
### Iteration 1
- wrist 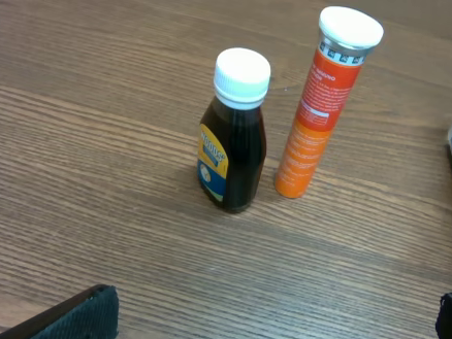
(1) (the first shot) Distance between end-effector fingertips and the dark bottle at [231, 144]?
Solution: approximately 4.9 inches
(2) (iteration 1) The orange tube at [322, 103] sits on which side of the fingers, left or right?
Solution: right

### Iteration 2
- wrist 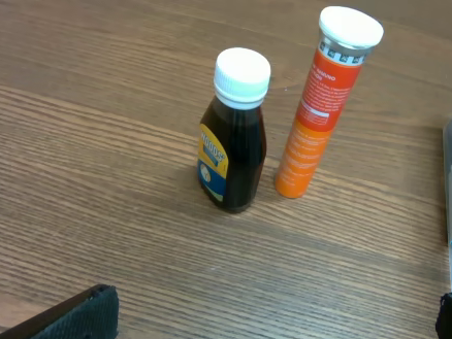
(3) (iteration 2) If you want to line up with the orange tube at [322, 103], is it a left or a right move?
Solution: right
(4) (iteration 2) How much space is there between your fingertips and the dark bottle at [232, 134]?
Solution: approximately 4.9 inches
